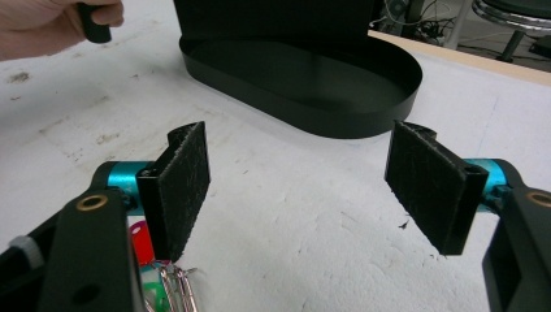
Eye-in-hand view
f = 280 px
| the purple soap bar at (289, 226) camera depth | purple soap bar not found |
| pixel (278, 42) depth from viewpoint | 39.7 cm |
